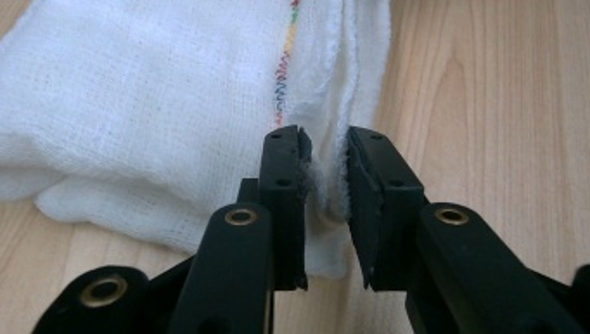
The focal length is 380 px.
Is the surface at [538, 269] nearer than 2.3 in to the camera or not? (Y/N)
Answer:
N
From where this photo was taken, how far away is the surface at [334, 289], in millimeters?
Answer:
Approx. 112 mm
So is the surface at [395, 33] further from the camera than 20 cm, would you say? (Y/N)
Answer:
N
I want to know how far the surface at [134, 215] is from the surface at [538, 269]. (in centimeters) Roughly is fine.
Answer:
Approx. 12 cm
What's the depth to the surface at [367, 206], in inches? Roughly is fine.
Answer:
Approx. 3 in
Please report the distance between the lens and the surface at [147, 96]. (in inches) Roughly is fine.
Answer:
Approx. 4 in
